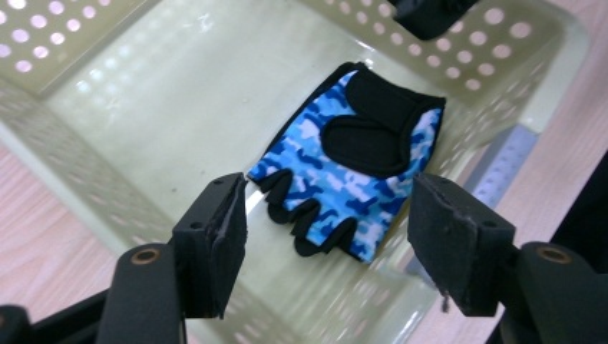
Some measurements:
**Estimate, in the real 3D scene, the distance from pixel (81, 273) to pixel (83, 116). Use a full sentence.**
A straight line from pixel (81, 273) to pixel (83, 116) would be 11 centimeters long.

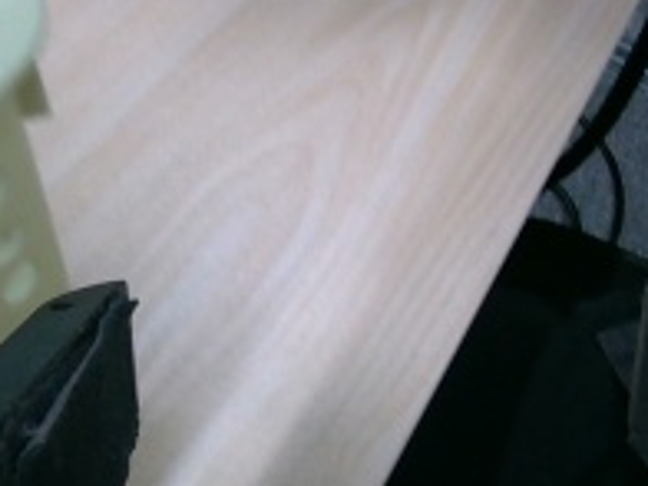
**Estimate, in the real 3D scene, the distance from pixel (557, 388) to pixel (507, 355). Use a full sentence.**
A straight line from pixel (557, 388) to pixel (507, 355) would be 2 centimeters long.

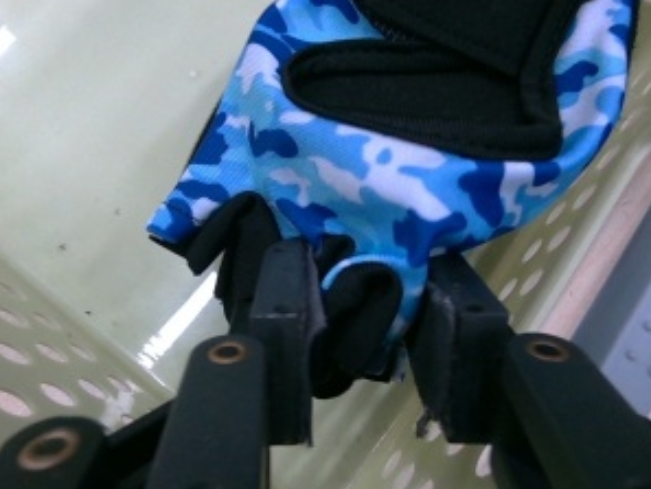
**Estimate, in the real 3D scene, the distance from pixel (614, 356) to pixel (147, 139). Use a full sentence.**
A straight line from pixel (614, 356) to pixel (147, 139) would be 16 centimeters long.

